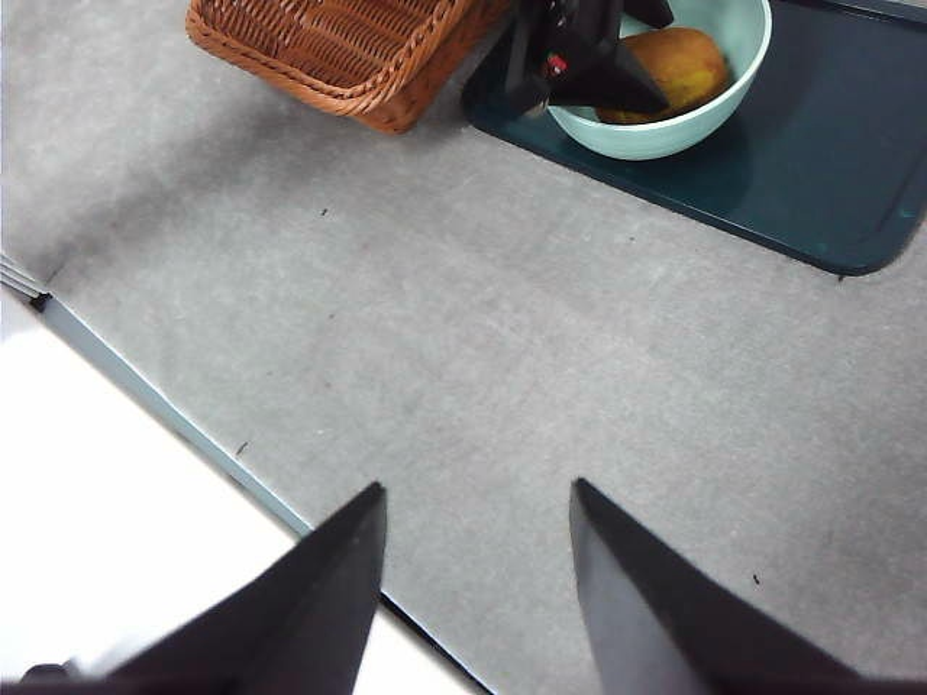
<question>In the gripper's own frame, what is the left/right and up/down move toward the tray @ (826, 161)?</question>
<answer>183 millimeters right, 38 millimeters up</answer>
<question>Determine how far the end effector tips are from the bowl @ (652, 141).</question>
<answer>About 257 millimeters</answer>
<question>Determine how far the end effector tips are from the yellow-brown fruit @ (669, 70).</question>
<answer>About 290 millimeters</answer>
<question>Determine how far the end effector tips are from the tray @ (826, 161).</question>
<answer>About 311 millimeters</answer>
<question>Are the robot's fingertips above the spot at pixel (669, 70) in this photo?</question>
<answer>No</answer>
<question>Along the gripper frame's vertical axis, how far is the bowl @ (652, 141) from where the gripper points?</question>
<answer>49 millimeters up</answer>
